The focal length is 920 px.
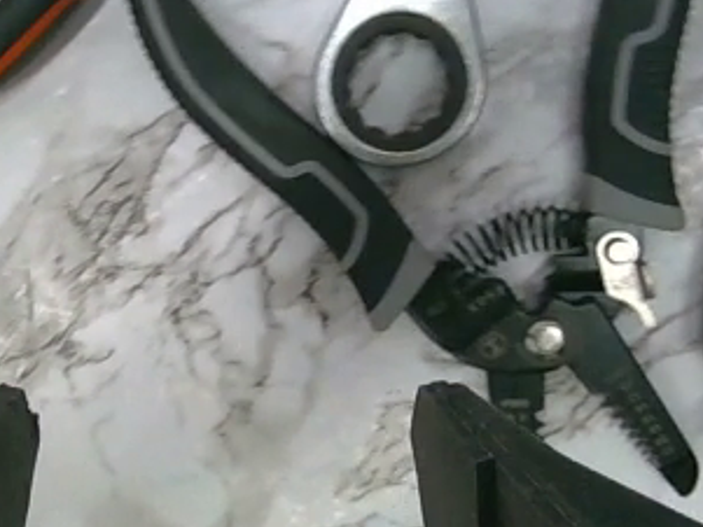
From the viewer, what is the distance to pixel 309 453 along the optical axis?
0.224 metres

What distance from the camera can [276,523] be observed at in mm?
228

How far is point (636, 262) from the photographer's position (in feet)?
0.656

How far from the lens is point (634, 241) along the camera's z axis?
199 millimetres

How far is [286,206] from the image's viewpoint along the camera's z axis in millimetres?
211

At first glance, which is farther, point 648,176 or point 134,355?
point 134,355

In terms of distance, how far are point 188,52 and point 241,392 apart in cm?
8.2

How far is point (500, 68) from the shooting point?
0.202 m

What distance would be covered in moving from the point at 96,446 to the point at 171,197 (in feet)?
0.222

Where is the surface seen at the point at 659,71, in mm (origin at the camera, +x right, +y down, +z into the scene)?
(61, -39, 192)

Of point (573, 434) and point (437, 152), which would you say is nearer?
point (437, 152)

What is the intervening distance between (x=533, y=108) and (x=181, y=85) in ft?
0.250

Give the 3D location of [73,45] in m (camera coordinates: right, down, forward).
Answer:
(-0.064, -0.050, 0.206)

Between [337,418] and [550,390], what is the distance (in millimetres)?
50

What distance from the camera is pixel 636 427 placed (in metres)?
0.210

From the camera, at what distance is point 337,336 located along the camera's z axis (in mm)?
217

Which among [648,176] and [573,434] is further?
[573,434]

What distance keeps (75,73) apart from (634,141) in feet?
0.404

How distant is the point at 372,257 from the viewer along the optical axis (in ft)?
0.661

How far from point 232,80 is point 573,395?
0.345ft

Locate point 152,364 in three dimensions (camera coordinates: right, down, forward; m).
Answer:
(-0.049, 0.025, 0.221)
